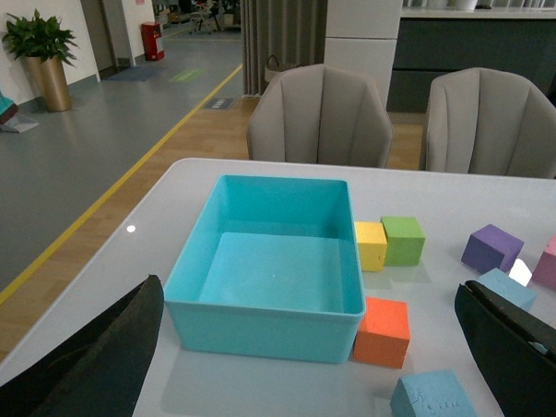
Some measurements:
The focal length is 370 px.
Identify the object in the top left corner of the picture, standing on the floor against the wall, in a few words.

A potted plant

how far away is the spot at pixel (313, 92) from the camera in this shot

Its depth is about 100.7 centimeters.

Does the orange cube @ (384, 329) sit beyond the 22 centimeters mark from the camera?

Yes.

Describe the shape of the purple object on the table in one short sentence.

The purple object is shaped like a cube.

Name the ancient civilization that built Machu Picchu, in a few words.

The Inca civilization

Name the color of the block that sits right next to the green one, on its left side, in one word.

Yellow

